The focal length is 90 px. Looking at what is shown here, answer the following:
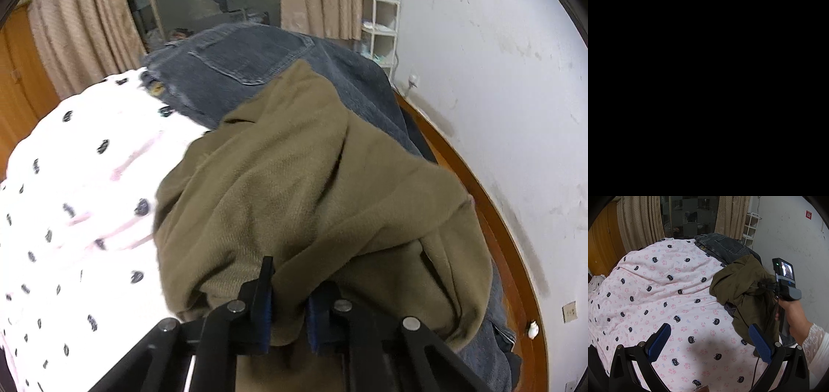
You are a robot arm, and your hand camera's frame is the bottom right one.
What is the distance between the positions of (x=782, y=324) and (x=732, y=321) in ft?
0.734

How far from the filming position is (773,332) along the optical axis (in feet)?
1.012

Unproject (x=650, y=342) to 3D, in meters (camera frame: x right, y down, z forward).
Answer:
(-0.057, 0.044, 0.069)

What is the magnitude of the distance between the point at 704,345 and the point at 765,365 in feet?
0.987

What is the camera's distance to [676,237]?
53.00 inches

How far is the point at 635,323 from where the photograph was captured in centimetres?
36.6

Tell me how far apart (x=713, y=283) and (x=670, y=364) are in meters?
0.429

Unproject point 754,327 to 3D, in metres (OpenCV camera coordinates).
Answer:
(0.054, 0.036, 0.097)

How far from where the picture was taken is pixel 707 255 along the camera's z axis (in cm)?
50.3

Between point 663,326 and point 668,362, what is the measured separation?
1.013ft

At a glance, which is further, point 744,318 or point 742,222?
point 742,222

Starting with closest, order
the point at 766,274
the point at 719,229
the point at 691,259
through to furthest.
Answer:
the point at 766,274
the point at 691,259
the point at 719,229

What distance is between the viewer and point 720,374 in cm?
26.2

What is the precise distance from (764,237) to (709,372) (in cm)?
175.7

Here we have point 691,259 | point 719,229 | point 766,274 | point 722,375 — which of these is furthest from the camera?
point 719,229

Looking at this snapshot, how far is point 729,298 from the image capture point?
1.283ft

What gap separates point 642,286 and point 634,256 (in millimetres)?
173

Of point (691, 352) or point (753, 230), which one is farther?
point (753, 230)

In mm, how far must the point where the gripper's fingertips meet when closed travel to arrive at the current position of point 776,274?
234

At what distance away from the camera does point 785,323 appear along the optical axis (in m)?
0.194

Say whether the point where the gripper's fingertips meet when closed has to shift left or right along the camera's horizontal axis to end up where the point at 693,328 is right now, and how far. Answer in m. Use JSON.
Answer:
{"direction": "left", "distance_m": 0.066}

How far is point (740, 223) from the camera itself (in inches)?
44.16

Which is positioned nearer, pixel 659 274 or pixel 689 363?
pixel 689 363

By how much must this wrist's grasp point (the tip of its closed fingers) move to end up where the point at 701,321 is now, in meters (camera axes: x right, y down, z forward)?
(-0.033, 0.073, 0.270)

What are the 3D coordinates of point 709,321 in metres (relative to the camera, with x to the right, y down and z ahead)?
(0.005, 0.106, 0.406)

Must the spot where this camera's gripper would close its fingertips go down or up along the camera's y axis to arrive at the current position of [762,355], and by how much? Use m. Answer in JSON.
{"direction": "down", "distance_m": 0.024}

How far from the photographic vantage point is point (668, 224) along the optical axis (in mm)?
1086
